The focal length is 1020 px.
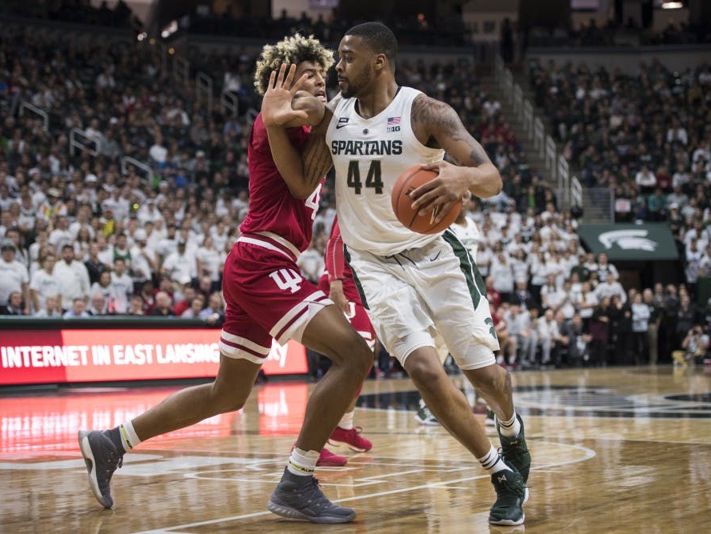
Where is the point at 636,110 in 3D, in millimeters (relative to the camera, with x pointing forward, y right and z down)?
(30264, 8327, -4650)

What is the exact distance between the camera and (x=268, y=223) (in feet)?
17.2

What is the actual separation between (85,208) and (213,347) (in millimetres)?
3307

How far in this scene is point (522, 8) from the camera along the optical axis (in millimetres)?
38616

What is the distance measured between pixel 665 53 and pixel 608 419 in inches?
1046

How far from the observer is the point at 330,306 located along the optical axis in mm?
5007

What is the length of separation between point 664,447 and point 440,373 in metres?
3.01

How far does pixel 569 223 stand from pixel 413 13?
1647 cm

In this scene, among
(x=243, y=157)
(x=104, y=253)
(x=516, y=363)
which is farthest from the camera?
(x=243, y=157)

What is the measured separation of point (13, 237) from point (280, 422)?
7.17 meters

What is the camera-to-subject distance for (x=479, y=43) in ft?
115

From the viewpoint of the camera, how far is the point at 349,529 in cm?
445

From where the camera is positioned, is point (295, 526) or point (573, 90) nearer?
point (295, 526)

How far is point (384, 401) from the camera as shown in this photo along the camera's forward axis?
1191 cm

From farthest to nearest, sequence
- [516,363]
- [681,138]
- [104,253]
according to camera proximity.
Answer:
[681,138] > [516,363] > [104,253]

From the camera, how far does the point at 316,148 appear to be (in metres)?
5.21

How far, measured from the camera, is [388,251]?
5.13 metres

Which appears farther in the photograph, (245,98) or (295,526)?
(245,98)

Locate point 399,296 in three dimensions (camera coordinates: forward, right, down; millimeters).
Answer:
(5005, 216, 145)

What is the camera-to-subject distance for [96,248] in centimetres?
1554

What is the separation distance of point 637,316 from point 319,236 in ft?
23.6

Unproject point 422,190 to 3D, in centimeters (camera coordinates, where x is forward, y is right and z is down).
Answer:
(438, 29, -33)

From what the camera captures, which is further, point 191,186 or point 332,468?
point 191,186
